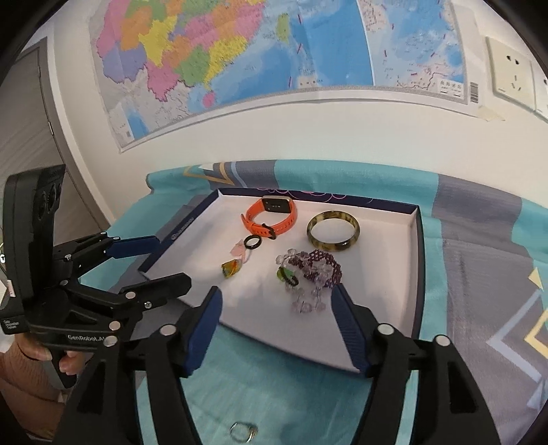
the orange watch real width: 6.8 centimetres
